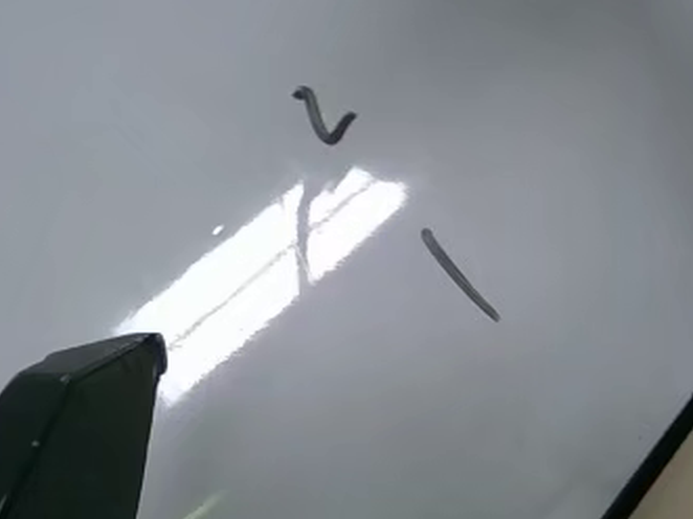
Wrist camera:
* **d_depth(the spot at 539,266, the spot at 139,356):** 8.5 centimeters.
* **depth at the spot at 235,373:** 15.2 centimeters.
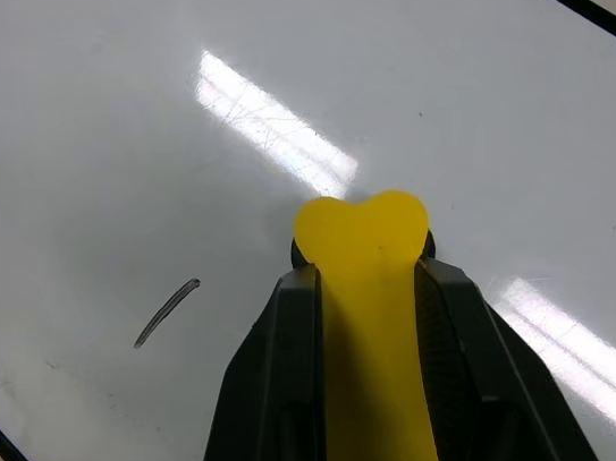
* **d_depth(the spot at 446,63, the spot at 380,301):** 3.8 centimeters.
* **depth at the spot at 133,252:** 13.5 centimeters.
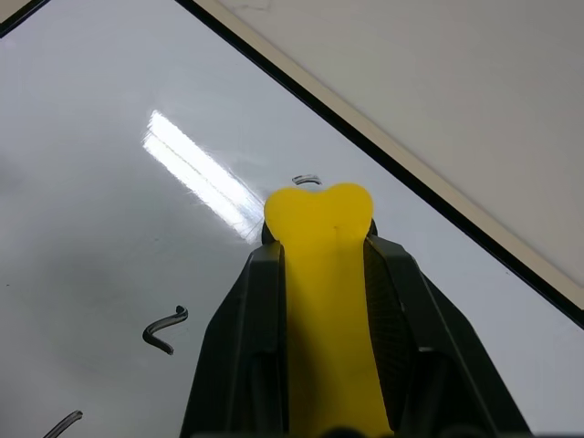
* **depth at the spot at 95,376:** 10.7 centimeters.
